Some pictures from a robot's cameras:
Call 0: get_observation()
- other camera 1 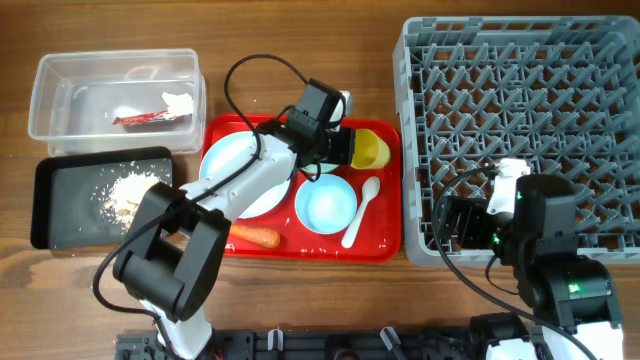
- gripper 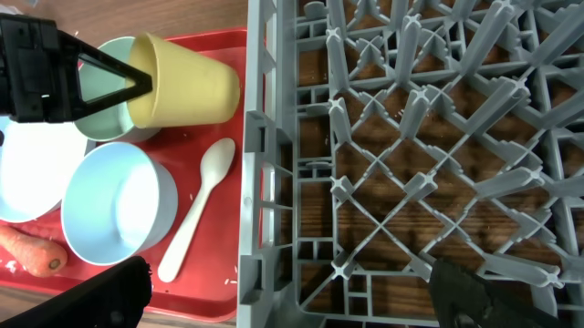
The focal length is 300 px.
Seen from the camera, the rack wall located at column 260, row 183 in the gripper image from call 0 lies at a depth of 20.5 cm.
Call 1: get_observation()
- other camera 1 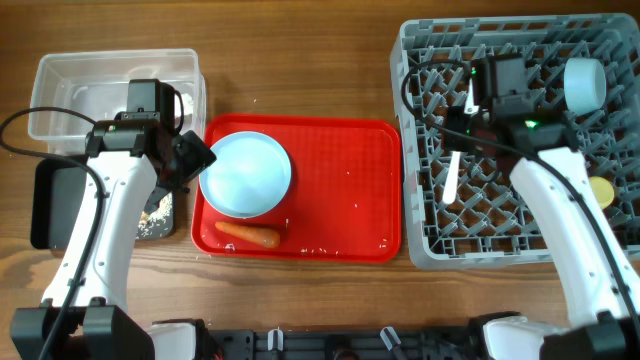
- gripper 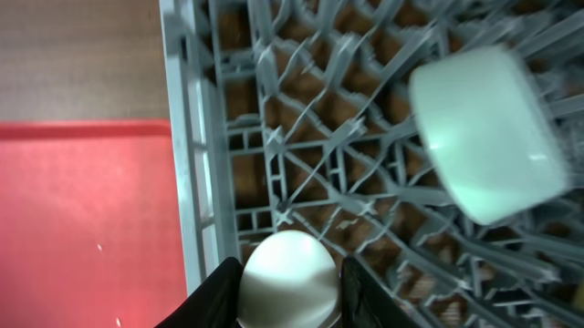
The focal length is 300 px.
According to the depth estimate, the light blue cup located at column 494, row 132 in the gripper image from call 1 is 14.9 cm from the camera.
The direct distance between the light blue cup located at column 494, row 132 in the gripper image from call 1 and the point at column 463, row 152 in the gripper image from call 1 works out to 1.7 cm.
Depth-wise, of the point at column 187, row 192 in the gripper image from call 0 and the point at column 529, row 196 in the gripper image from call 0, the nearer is the point at column 529, row 196 in the gripper image from call 0.
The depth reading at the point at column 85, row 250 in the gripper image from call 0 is 28.7 cm.
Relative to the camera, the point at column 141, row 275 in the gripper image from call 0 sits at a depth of 9.1 cm.
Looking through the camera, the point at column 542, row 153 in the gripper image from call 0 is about 23.1 cm away.
